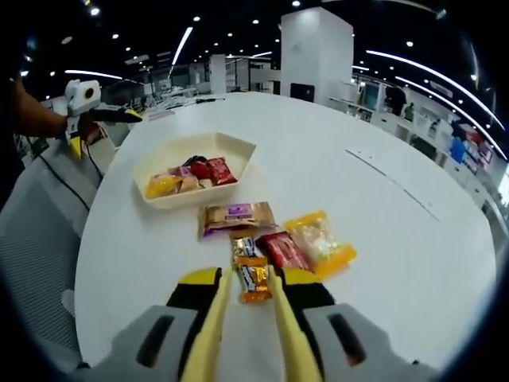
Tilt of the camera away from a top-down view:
52°
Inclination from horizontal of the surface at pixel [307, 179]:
0°
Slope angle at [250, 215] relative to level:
12°
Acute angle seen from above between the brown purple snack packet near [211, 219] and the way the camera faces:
85°
